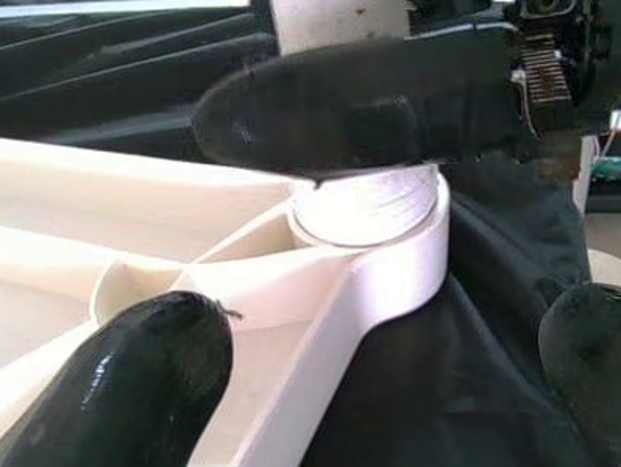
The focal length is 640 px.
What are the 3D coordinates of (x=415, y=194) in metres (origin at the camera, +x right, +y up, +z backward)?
(0.034, 0.012, -0.204)

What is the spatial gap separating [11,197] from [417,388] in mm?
235

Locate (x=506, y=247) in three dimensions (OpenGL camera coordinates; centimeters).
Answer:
(7.5, -0.5, -24.2)

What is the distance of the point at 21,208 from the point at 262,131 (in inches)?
9.50

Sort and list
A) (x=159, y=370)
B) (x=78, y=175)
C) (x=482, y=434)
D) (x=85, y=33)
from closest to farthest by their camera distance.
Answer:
(x=159, y=370) → (x=482, y=434) → (x=78, y=175) → (x=85, y=33)

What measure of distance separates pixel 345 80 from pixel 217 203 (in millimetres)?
152

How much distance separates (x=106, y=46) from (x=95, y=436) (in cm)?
45.5

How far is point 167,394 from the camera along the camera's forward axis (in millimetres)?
74

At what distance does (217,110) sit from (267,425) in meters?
0.08

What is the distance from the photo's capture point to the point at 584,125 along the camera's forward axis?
0.432 feet

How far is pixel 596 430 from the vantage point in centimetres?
8.1

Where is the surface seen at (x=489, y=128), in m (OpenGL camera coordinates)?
(0.034, 0.020, -0.123)

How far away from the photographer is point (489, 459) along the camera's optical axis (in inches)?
7.26

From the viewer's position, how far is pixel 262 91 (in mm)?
123

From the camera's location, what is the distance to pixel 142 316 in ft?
0.28

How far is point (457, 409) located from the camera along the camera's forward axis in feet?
0.66

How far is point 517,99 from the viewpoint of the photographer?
0.12 metres

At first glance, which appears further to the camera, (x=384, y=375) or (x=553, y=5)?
(x=384, y=375)

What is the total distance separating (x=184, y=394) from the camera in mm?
79

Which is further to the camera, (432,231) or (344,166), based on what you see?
(432,231)

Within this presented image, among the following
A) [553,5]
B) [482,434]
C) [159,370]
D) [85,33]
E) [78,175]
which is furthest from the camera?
[85,33]

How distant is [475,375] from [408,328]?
3.3cm

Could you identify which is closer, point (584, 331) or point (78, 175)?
point (584, 331)
